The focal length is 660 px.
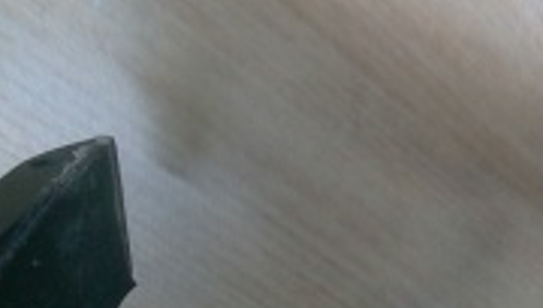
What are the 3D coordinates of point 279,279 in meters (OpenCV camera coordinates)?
(0.002, 0.022, 0.119)

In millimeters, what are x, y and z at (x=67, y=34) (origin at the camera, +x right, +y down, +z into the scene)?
(-30, -18, 105)

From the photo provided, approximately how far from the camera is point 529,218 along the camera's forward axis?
0.357ft

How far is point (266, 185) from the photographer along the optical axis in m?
0.111

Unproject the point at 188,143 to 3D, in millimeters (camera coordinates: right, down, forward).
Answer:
(-13, -2, 109)

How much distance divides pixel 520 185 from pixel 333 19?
0.042 metres

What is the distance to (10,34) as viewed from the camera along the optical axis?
106mm

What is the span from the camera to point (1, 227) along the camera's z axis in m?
0.069

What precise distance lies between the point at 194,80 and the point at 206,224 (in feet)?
0.086

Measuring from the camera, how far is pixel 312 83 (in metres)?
0.103

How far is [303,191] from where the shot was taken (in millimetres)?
111

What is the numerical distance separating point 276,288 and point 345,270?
13mm

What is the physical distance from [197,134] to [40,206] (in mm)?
38

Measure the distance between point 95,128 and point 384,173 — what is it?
4.7cm

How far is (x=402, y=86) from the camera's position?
0.101 meters

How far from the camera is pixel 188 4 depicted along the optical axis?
10.0cm

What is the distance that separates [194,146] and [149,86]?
1.2 centimetres

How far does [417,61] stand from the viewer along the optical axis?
0.099m
